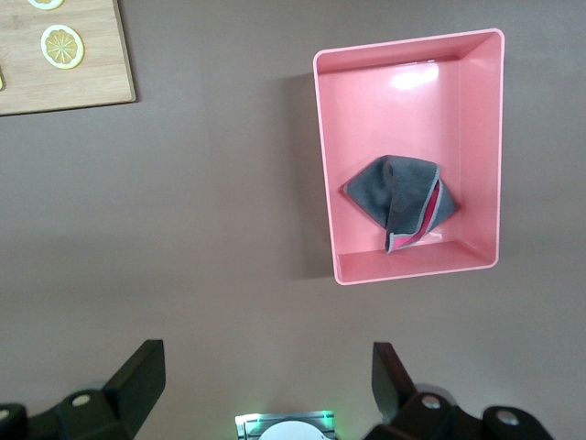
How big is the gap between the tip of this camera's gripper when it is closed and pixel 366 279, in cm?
37.9

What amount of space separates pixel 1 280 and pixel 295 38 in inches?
25.51

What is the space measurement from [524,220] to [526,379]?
32.5 centimetres

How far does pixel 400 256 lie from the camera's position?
0.59 meters

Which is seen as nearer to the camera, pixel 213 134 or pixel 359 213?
pixel 213 134

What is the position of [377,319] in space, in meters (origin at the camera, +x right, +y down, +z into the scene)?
(0.152, 0.180, 0.651)

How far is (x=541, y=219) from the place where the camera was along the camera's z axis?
1.986 ft

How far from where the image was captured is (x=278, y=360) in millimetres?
671

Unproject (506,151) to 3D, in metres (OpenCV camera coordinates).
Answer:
(0.347, -0.114, 0.576)

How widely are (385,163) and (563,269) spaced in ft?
1.27

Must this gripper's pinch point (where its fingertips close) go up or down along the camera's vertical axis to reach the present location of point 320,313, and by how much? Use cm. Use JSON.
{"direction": "down", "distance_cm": 10.7}

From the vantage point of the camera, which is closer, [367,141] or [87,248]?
[367,141]

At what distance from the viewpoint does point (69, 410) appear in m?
0.10

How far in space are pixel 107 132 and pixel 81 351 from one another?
1.352ft

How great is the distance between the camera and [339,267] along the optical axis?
0.56 metres

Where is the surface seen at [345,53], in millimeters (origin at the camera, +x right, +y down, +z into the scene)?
(65, -218, 458)

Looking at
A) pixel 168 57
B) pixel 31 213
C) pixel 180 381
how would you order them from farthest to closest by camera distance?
pixel 180 381 > pixel 31 213 > pixel 168 57

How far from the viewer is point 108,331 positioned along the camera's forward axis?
65.0 centimetres

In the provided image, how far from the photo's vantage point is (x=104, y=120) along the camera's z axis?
0.56 metres

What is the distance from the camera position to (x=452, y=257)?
0.56 meters

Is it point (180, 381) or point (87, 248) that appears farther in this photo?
point (180, 381)

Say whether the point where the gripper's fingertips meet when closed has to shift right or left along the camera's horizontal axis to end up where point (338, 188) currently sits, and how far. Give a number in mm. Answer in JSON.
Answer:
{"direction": "right", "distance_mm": 82}

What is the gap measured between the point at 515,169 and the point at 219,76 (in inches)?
19.77

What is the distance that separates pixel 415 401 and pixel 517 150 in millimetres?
597

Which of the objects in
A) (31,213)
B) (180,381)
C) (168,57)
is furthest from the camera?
(180,381)

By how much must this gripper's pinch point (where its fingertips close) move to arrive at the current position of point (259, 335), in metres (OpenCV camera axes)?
(-0.055, 0.152, 0.493)

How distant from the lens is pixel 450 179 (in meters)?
0.59
